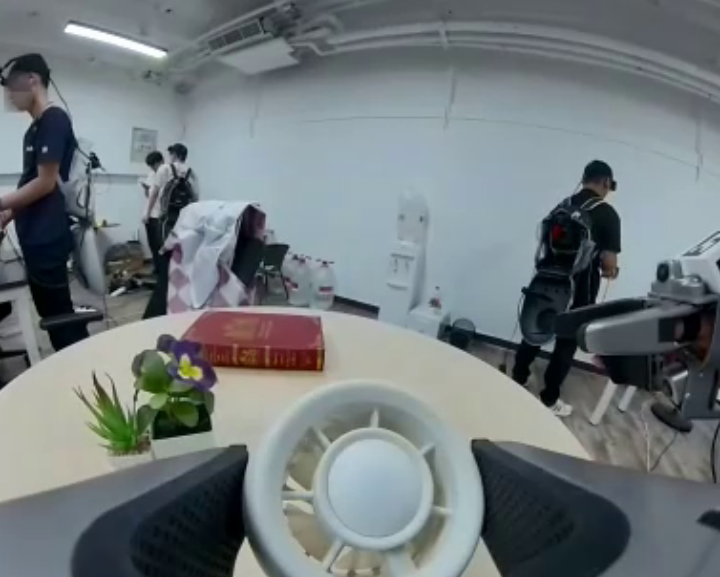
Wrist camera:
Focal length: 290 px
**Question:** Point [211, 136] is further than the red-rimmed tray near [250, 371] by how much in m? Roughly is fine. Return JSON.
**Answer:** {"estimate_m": null}

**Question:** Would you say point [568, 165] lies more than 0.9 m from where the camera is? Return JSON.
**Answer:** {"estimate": true}

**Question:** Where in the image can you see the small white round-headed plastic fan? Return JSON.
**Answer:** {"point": [363, 495]}

